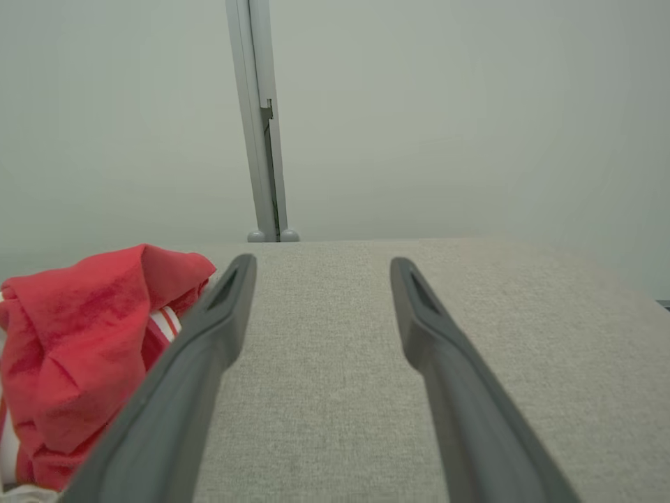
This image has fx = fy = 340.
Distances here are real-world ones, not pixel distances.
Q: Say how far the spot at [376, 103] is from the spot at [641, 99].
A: approx. 18.5 inches
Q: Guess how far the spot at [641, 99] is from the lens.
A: approx. 23.1 inches
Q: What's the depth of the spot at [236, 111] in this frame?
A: approx. 23.9 inches
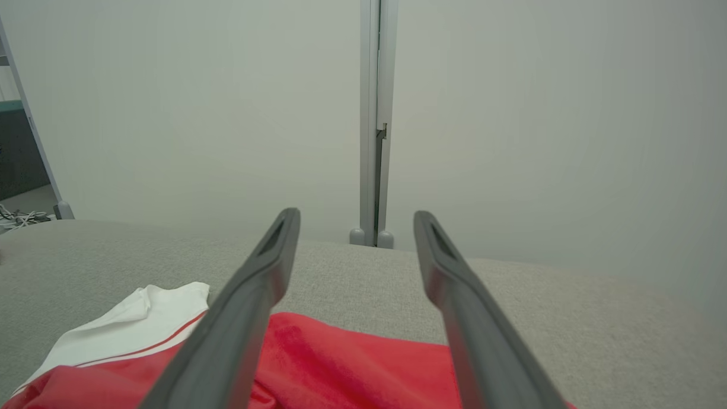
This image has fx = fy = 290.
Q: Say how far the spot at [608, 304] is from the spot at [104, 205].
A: approx. 47.0 inches
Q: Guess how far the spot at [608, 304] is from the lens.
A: approx. 12.6 inches
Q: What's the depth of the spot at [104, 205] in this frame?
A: approx. 33.6 inches
